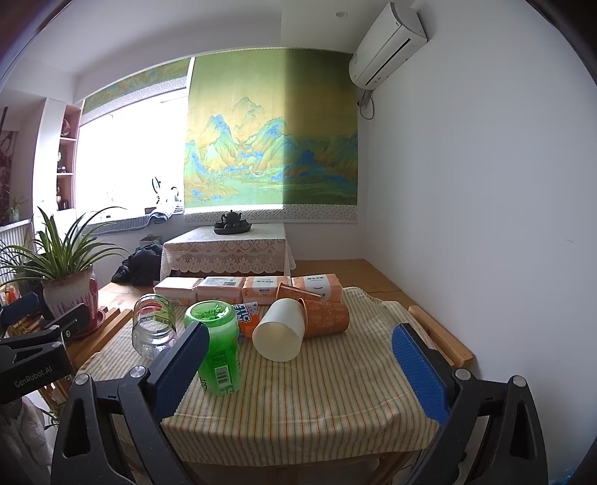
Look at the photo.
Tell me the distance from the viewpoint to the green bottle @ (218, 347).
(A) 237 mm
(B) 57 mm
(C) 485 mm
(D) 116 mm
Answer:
A
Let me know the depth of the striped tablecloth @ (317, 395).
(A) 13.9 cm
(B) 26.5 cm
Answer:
B
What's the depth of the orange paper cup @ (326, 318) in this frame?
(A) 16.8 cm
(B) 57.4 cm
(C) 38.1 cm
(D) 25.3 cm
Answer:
C
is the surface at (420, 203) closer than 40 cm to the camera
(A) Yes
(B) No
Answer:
B
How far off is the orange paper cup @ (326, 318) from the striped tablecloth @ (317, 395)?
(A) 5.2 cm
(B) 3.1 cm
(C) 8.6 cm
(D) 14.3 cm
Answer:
D
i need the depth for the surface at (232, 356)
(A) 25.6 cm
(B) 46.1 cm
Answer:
A
